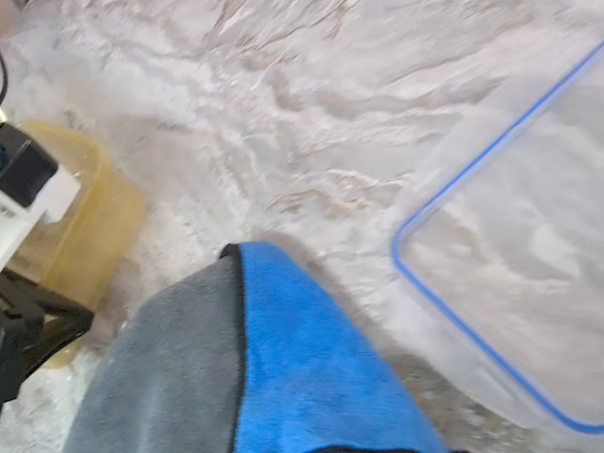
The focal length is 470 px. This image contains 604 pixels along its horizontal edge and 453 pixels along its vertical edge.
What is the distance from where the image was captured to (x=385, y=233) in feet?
1.089

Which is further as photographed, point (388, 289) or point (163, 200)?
point (163, 200)

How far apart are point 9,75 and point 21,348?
1.585 ft

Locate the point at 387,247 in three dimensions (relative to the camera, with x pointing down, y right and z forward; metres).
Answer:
(0.014, 0.056, 0.326)

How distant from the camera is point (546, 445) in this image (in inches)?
9.77

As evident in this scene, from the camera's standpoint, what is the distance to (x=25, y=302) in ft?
0.799

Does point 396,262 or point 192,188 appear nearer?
point 396,262

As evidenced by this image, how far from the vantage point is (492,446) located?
0.832 feet

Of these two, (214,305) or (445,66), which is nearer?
(214,305)

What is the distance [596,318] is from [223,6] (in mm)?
444

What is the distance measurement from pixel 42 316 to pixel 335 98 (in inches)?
10.95

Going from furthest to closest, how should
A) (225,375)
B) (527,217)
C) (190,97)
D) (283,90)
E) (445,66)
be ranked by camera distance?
1. (190,97)
2. (283,90)
3. (445,66)
4. (527,217)
5. (225,375)

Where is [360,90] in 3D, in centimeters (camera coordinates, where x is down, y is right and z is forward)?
(-10.6, 4.6, 40.3)

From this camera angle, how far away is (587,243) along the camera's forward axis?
0.959ft

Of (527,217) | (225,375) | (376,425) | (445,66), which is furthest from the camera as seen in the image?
(445,66)

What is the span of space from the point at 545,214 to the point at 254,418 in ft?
0.705

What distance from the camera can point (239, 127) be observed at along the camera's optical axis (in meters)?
0.420

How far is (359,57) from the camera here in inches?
16.56

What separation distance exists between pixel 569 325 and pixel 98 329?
324 millimetres

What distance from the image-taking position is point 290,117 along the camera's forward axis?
40.9 centimetres

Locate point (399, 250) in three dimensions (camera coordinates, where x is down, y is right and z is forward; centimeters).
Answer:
(1.5, 6.4, 32.1)

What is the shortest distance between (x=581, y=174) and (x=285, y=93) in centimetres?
23.7

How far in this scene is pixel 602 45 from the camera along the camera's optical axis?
0.355m
